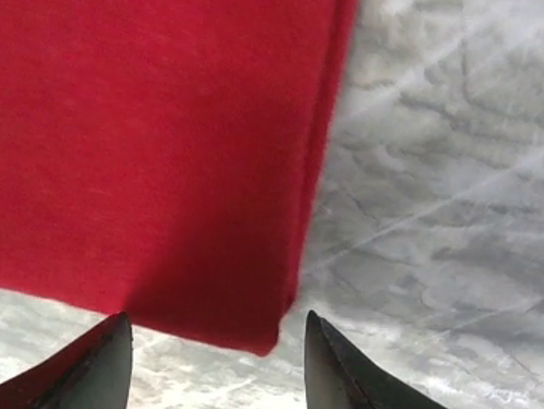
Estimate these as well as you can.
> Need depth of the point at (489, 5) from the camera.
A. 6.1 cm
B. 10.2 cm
B
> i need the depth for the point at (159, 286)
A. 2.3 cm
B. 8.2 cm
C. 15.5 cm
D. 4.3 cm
C
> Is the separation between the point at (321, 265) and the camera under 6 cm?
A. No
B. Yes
A
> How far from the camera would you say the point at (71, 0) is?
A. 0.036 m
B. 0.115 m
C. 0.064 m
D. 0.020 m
B
